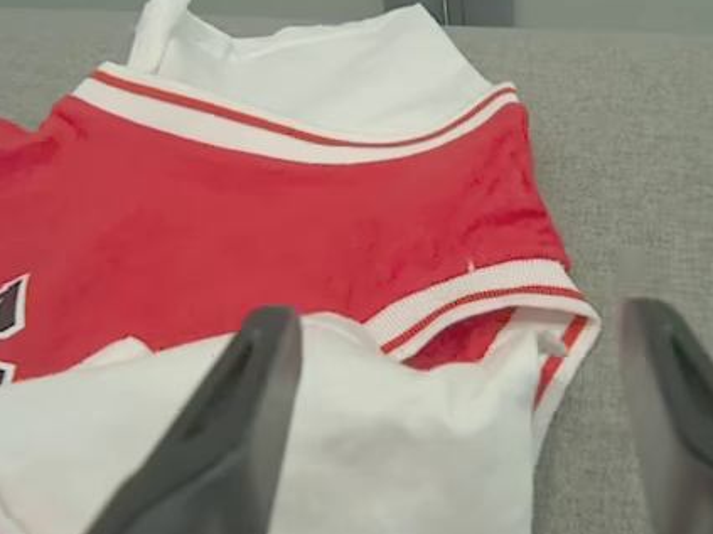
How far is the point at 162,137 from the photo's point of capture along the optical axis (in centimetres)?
29.1

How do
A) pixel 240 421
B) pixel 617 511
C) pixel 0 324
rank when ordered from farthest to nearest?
pixel 0 324, pixel 617 511, pixel 240 421

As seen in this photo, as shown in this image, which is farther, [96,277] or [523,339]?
[96,277]

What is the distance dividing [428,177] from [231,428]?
0.18 metres

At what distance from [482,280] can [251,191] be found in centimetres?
9.1

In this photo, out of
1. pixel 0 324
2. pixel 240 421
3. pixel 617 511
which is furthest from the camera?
pixel 0 324

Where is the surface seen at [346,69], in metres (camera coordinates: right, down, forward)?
(-0.003, -0.073, 0.309)

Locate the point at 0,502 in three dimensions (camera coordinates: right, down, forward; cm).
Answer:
(-7.9, 5.2, 19.1)

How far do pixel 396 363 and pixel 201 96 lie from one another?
0.460 ft

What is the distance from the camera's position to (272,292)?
238 mm

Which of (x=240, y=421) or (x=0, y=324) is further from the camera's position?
(x=0, y=324)

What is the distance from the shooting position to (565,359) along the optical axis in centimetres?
20.5

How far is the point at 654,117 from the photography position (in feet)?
0.91

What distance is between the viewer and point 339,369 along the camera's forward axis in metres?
0.20

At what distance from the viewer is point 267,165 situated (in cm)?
27.4

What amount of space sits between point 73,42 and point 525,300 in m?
0.24

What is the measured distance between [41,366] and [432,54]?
16.9cm

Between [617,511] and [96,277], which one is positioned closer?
[617,511]

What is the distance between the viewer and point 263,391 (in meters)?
0.09

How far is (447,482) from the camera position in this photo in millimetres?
179

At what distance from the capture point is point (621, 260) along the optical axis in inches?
9.12

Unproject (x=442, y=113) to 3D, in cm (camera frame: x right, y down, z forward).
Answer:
(2.9, -5.1, 27.5)

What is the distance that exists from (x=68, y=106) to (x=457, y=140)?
142 millimetres
